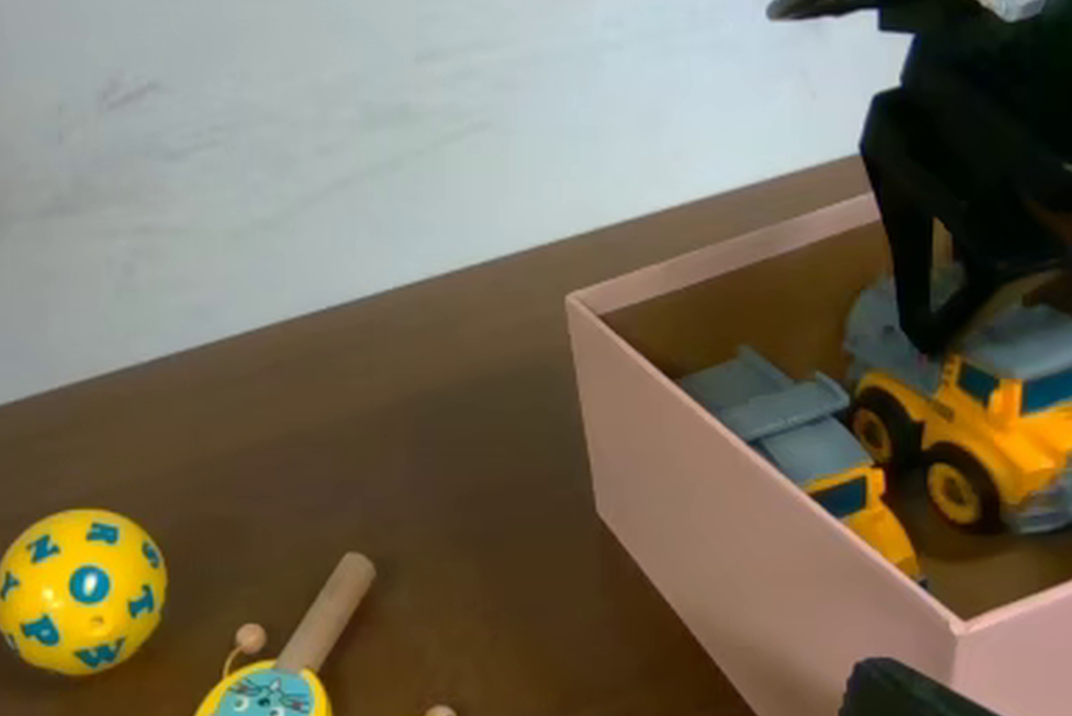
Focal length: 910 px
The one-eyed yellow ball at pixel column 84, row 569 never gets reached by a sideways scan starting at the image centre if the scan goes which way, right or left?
right
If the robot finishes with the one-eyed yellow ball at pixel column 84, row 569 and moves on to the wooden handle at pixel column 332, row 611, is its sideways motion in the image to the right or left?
right
